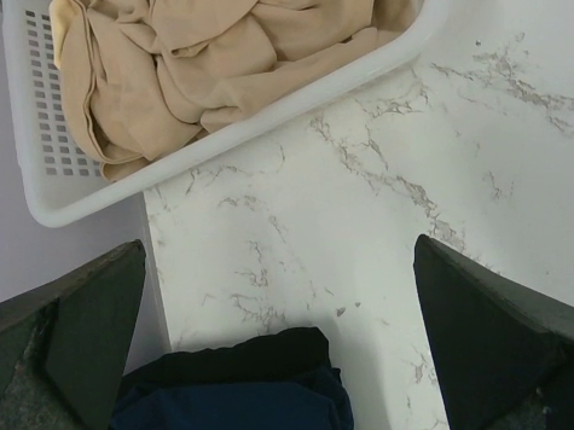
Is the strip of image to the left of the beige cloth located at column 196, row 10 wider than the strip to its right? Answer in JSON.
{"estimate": "no"}
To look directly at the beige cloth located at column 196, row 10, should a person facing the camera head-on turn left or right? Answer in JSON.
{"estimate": "right"}
